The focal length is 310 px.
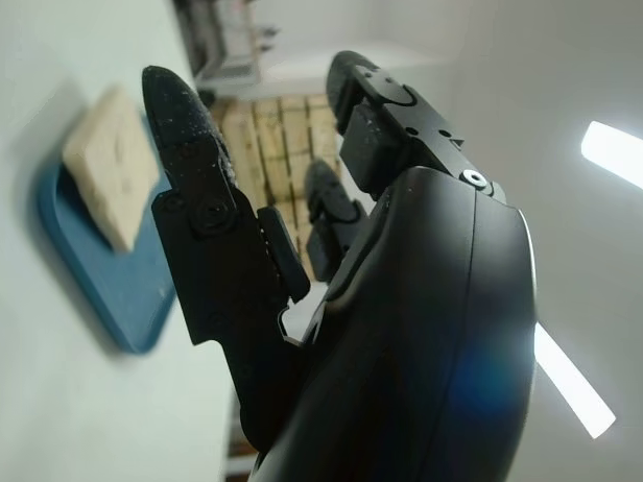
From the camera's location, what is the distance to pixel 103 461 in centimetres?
22.2

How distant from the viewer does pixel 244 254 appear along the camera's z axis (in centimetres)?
7.5

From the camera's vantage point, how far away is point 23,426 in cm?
15.6

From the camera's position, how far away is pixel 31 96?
0.170 metres

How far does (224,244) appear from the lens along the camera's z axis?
2.95 inches

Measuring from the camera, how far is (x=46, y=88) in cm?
18.2

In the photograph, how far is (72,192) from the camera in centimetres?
19.4

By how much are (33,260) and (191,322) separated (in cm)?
16.4

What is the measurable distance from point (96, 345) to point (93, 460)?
78mm

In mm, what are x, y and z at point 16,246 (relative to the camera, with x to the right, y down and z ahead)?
(-162, 3, 159)

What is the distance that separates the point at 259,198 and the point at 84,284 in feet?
12.115

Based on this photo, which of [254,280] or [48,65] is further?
[48,65]

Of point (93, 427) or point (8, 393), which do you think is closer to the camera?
point (8, 393)

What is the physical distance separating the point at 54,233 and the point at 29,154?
0.046 meters

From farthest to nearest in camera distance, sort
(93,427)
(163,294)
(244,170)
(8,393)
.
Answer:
(244,170)
(163,294)
(93,427)
(8,393)

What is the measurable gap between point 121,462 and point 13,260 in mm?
188

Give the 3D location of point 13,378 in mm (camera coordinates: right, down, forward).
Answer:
(-160, 71, 154)

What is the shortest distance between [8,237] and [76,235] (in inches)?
1.59

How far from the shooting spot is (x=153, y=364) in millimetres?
306

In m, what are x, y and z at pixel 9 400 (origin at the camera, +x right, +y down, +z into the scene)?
(-0.159, 0.081, 0.150)

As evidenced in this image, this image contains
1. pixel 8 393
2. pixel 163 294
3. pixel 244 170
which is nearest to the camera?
pixel 8 393

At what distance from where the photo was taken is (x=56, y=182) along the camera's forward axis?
18.0 centimetres

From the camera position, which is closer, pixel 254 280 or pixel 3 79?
pixel 254 280
